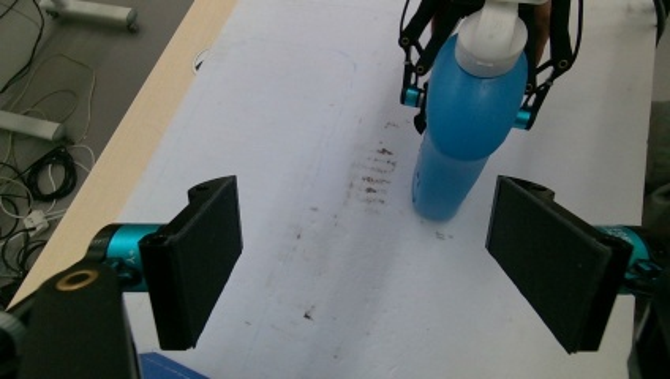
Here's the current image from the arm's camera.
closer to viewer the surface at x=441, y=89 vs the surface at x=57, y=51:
The surface at x=441, y=89.
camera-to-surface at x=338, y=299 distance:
32.0 cm.
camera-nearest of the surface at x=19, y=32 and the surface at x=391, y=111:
The surface at x=391, y=111.
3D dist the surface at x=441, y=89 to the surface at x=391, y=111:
19.4 cm.
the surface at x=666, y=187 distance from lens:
33.3 cm.
